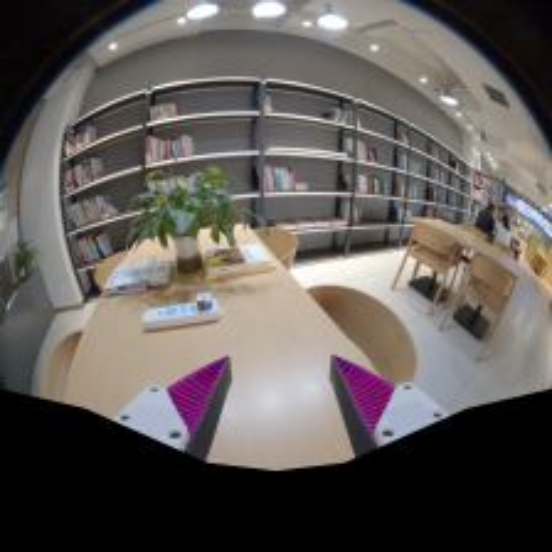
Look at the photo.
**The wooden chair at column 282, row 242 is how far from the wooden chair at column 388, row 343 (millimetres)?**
818 mm

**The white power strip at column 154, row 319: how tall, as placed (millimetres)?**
33 mm

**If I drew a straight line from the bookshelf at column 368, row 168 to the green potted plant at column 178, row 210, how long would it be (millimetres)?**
2688 mm

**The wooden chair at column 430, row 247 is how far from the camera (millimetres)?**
1503 mm

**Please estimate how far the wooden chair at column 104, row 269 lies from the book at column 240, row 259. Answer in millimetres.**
733 mm

